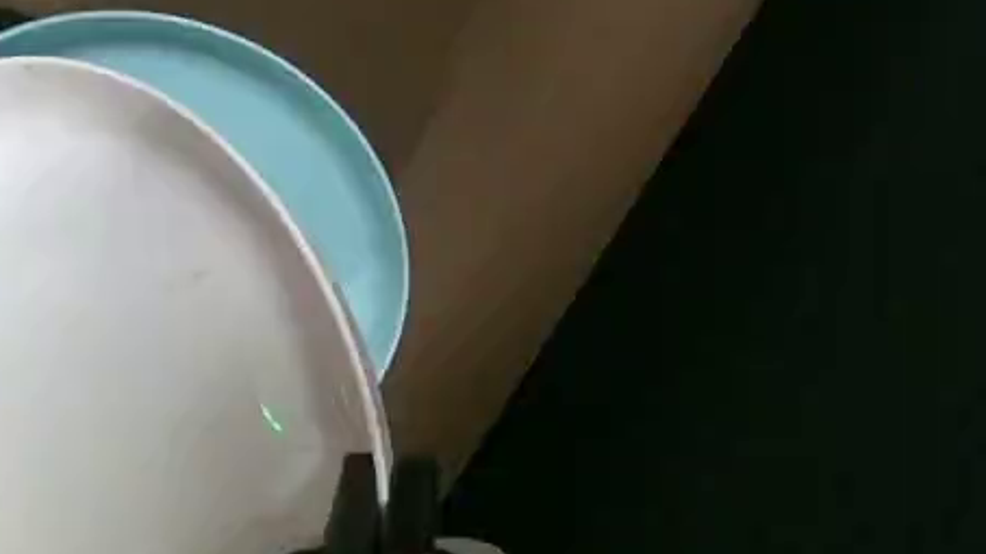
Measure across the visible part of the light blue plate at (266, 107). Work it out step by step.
True span ≈ 13.2 cm
Edge pixels: (85, 14), (407, 278)
Span in pixels = √((407 - 85)² + (278 - 14)²) = 416 px
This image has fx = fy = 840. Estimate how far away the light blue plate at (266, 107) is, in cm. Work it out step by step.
Depth = focal length · true span / span in pixels = 840 · 13.2 / 416 = 26.7 cm
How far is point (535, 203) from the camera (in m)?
0.58
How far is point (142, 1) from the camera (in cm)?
31.7
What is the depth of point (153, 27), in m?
0.27
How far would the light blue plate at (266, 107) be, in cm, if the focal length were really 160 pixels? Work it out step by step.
Depth = focal length · true span / span in pixels = 160 · 13.2 / 416 = 5.1 cm
